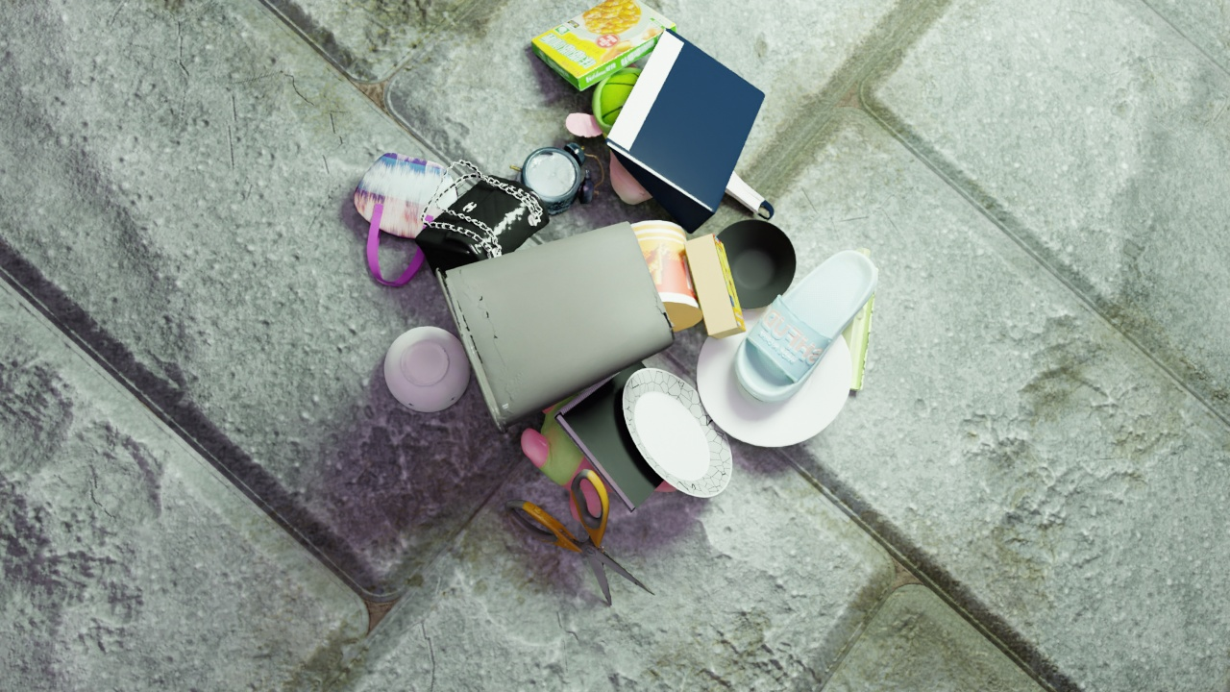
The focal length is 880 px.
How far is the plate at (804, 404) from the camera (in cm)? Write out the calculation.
Edges: (696, 386), (850, 386)
Actual span across the line of sight ~ 21.0 cm
Span in pixels = 850 - 696 = 154 px
Depth = focal length * actual span / span in pixels = 880 * 21.0 / 154 = 120.0 cm
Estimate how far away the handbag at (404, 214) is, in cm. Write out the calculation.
Edges: (448, 167), (379, 283)
Actual span across the line of sight ~ 18.2 cm
Span in pixels = sqrt((448 - 379)**2 + (283 - 167)**2) = 135 px
Depth = focal length * actual span / span in pixels = 880 * 18.2 / 135 = 118.6 cm
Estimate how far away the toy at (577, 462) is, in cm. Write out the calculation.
Edges: (549, 407), (672, 493)
Actual span across the line of sight ~ 19.6 cm
Span in pixels = sqrt((672 - 549)**2 + (493 - 407)**2) = 150 px
Depth = focal length * actual span / span in pixels = 880 * 19.6 / 150 = 115.0 cm
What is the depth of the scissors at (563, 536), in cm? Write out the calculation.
Edges: (592, 470), (646, 592)
Actual span across the line of sight ~ 16.6 cm
Span in pixels = sqrt((646 - 592)**2 + (592 - 470)**2) = 133 px
Depth = focal length * actual span / span in pixels = 880 * 16.6 / 133 = 109.8 cm
